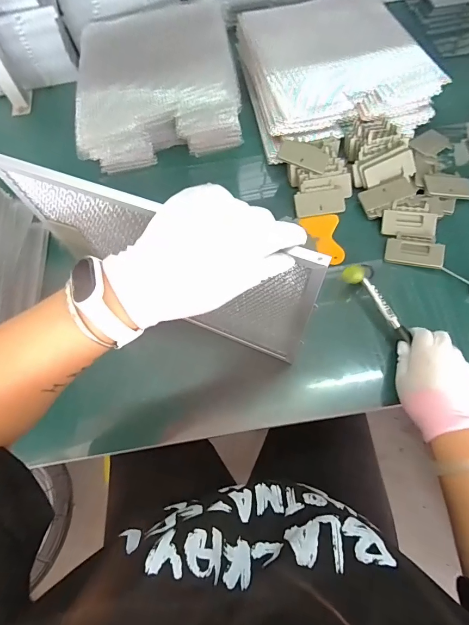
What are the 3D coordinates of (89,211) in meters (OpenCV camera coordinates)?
(-0.178, -0.124, 0.442)

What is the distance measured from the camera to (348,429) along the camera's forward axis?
2.168 feet

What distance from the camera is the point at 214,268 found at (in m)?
0.291

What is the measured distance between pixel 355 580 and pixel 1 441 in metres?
0.291

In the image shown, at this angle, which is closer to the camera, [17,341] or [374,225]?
[17,341]

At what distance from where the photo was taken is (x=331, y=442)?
668mm

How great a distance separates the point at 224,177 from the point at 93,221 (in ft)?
1.307

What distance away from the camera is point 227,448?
0.719 meters

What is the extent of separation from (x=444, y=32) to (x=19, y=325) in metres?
1.151

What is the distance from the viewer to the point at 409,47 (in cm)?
65.6

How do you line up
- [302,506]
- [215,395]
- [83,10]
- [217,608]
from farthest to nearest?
[83,10], [215,395], [302,506], [217,608]

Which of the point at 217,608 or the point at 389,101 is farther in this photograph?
the point at 389,101

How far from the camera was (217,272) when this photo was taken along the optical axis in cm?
29.1

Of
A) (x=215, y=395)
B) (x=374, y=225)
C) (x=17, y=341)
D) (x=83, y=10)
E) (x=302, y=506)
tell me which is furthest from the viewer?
(x=83, y=10)

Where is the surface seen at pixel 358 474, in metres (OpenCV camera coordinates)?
(0.223, 0.291, 0.650)

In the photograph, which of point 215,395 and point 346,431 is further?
point 346,431

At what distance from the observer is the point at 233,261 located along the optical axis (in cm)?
28.8

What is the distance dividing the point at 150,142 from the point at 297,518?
2.181 feet

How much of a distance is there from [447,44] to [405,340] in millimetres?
867

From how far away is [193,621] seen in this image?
230 millimetres

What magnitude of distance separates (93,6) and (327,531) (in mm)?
1003

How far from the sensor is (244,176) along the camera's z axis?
1.056 metres

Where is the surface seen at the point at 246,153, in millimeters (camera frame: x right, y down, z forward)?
(24, -327, 741)
